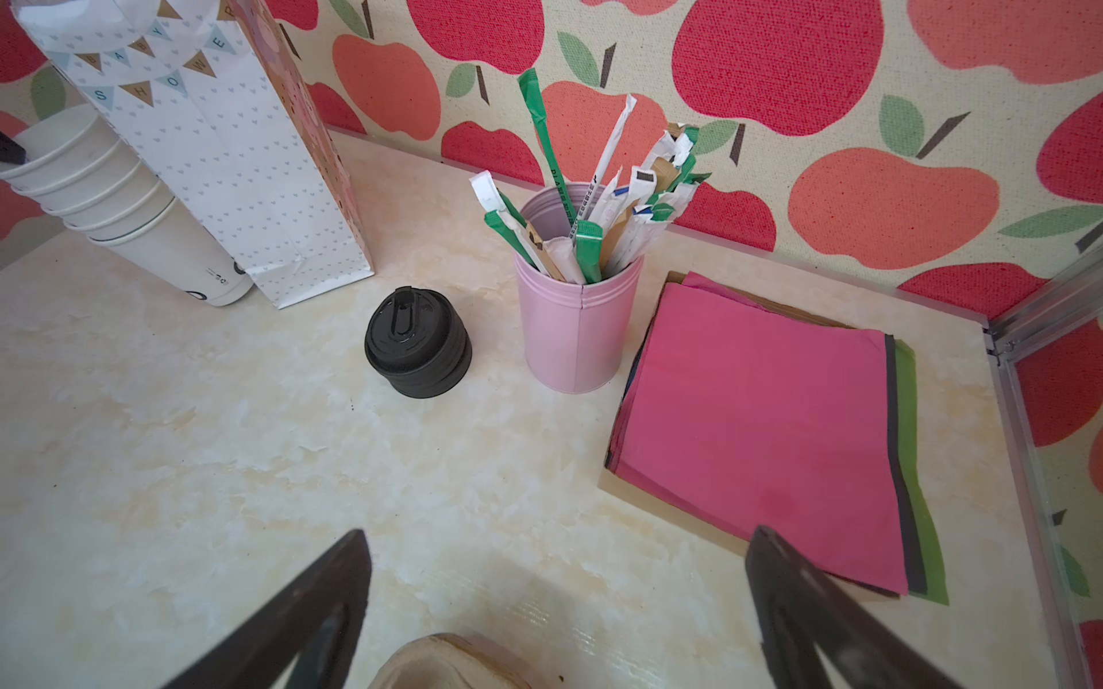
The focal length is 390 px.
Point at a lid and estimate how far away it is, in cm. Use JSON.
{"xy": [411, 321], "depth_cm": 36.2}
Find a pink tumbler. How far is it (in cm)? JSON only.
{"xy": [572, 317], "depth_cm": 29.2}
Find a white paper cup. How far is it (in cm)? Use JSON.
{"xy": [170, 247], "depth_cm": 36.7}
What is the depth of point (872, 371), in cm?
33.8
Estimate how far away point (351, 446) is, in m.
0.36
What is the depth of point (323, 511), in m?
0.33
